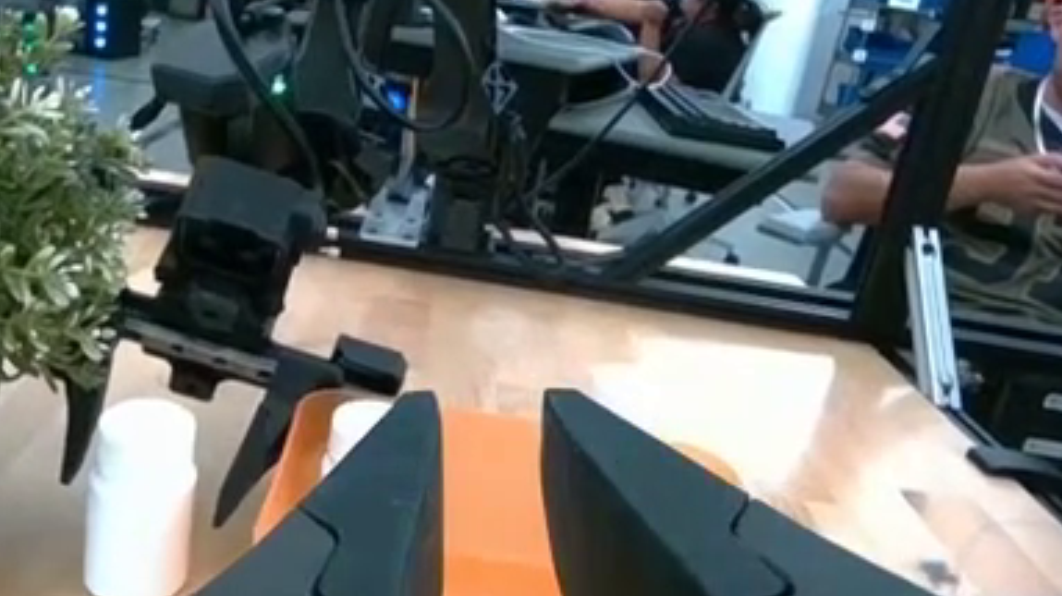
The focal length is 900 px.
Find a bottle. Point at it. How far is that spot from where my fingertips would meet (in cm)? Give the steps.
Where the fingertips would meet: at (485, 418), depth ≈ 11.0 cm
Bottle: at (145, 464), depth ≈ 31.6 cm
Forward = object depth - fingertip depth = 31.6 - 11.0 = 20.6 cm
Right of the fingertips ≈ -10.0 cm
Down from the fingertips ≈ 5.2 cm
Total distance = √(forward² + right² + down²) = √(20.6² + (-10.0)² + 5.2²) = 23.5 cm
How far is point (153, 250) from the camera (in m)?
0.708
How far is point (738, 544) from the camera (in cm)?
6.7
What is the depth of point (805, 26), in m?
3.921
